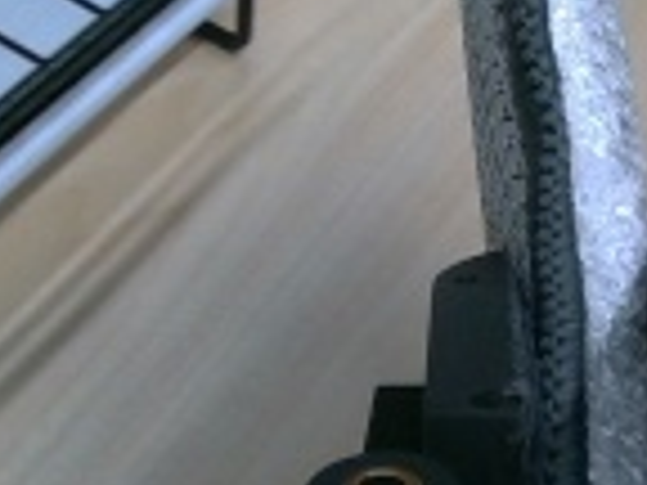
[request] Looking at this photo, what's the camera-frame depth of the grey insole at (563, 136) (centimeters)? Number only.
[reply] 10.2
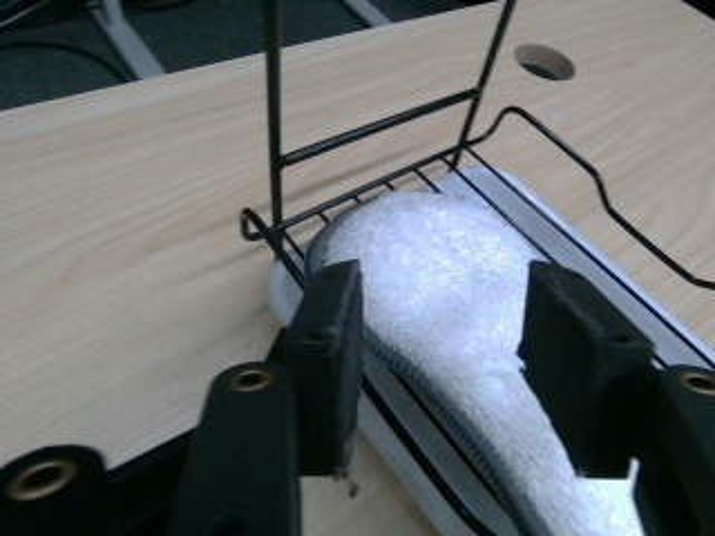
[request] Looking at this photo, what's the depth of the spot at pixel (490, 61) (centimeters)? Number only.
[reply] 20.4
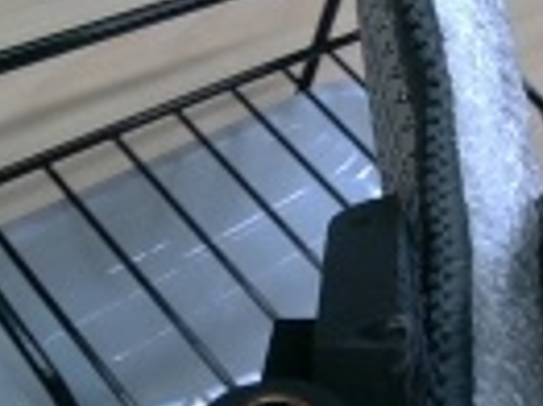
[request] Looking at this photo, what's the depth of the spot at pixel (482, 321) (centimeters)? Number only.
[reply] 8.8
